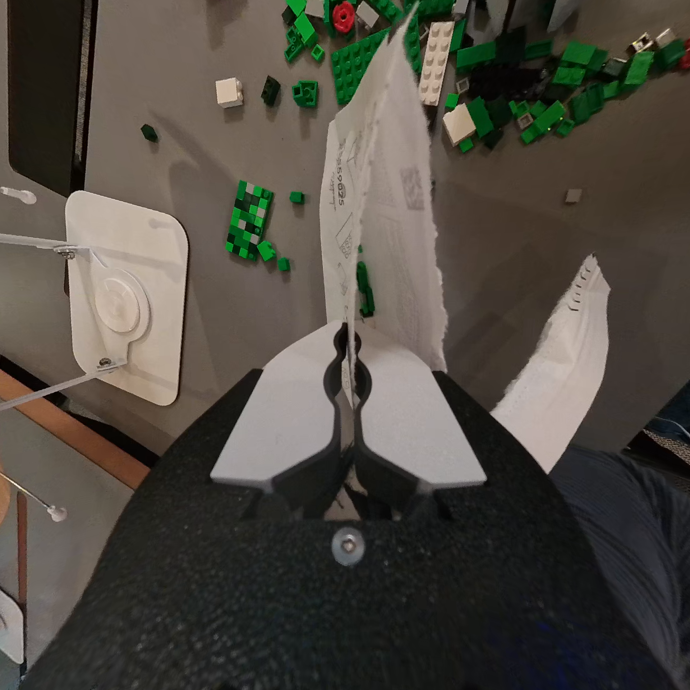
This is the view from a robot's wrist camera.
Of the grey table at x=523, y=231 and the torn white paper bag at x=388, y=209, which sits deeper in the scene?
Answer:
The grey table is the farther one.
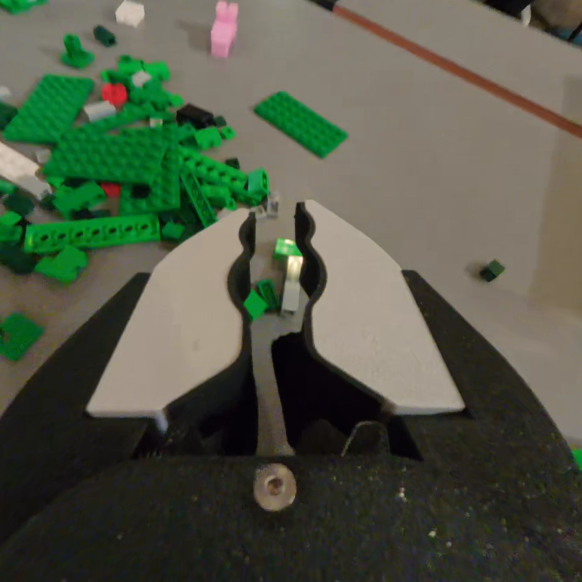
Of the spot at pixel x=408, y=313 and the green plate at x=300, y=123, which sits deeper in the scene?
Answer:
The green plate at x=300, y=123 is the farther one.
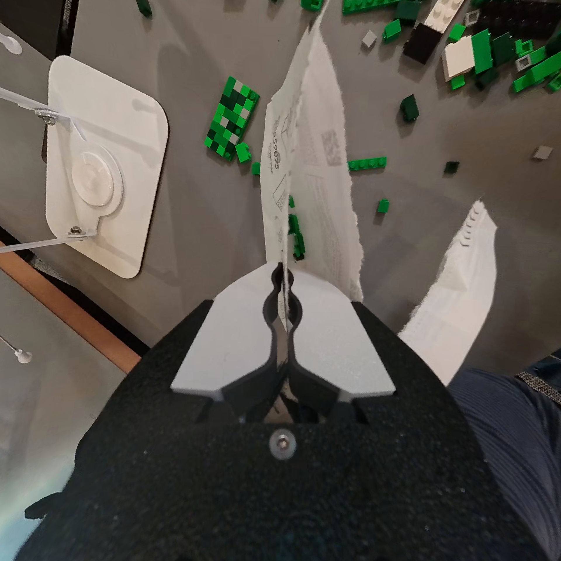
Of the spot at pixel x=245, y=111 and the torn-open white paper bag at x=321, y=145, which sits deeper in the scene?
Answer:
The spot at pixel x=245, y=111 is the farther one.
